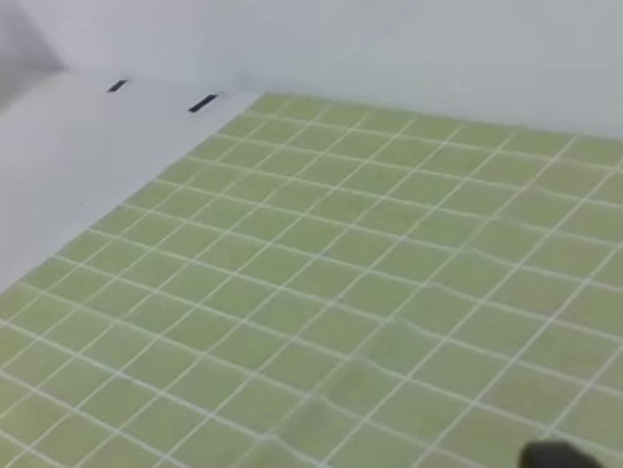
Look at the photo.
What distance is the point at column 199, row 219 from the camera at?
1. 86 cm 2. 55 cm
Answer:
1
Between the point at column 583, row 95 and the point at column 609, row 263, which is at greater depth?
1. the point at column 609, row 263 2. the point at column 583, row 95
Answer:
2
how far between the point at column 199, row 219 and the point at column 609, row 263
1. 19 cm 2. 94 cm 3. 32 cm 4. 55 cm
Answer:
3
Is it more than 200 cm from the camera to the point at column 237, row 142?
1. Yes 2. No
Answer:
2
Could you estimate how far the point at column 270, row 181 is from the camera?
1. 89 cm 2. 199 cm 3. 133 cm 4. 298 cm
Answer:
1
What is the distance between the camera and the point at column 317, row 432?
1. 62 cm 2. 37 cm
Answer:
1
camera to the point at column 44, row 321 distance pls
1. 80 cm 2. 168 cm
Answer:
1
